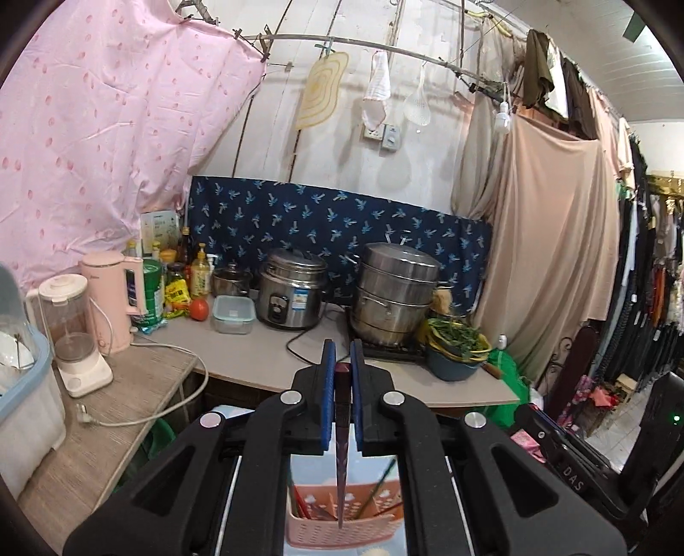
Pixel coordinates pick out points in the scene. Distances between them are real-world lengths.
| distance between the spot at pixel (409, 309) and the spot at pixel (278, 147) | 92.9cm |
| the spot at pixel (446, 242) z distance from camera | 115.7cm |
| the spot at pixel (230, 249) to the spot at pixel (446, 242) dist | 101.0cm |
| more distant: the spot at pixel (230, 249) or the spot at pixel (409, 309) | the spot at pixel (230, 249) |
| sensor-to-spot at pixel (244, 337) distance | 81.5cm |
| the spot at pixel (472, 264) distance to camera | 111.1cm |
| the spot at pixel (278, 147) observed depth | 111.1cm |
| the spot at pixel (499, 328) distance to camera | 105.2cm |
